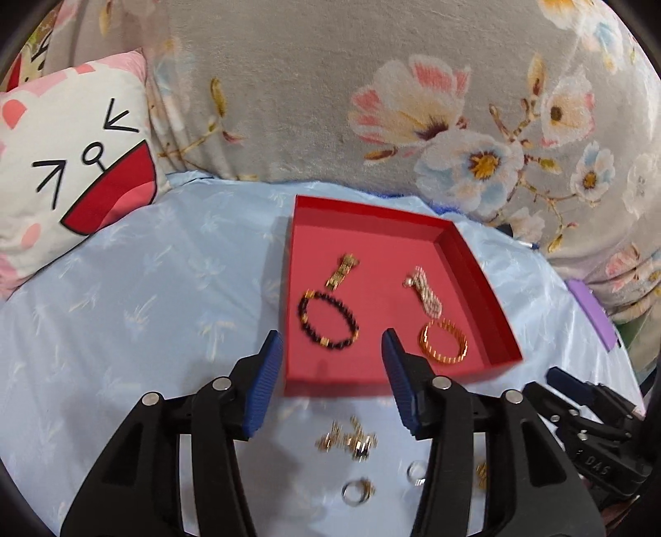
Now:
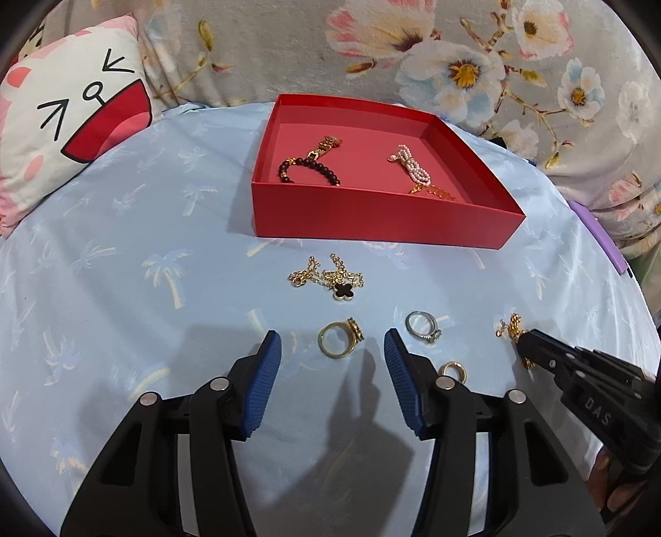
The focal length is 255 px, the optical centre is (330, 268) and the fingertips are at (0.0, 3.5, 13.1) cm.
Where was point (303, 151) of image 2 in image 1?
[322, 277]
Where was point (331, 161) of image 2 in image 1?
[348, 288]
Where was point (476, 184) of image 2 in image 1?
[484, 315]
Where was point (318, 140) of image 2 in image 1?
[335, 257]
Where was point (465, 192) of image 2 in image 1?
[472, 317]
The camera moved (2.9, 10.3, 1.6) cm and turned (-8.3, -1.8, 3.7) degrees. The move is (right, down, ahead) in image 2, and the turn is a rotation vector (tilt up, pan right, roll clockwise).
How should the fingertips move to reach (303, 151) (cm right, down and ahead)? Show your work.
Same point in image 1: (322, 277)
Lens distortion: too large to triangulate
Estimated depth: about 27.3 cm
Right of the camera: about -3.1 cm
Down from the camera: about -13.6 cm
Offset = (right, down, depth) - fingertips = (-3.1, -13.6, 27.3) - (0.0, 3.5, 13.1) = (-3.1, -17.1, 14.2) cm
Between the fingers? no
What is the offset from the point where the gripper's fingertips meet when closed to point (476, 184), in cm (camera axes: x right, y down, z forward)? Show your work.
Same point in image 1: (484, 315)
Lens distortion: too large to triangulate
Estimated depth: about 25.4 cm
Right of the camera: about 17.2 cm
Down from the camera: about -9.9 cm
Offset = (right, down, depth) - fingertips = (17.2, -9.9, 25.4) - (0.0, 3.5, 13.1) = (17.2, -13.4, 12.3) cm
Between the fingers? no
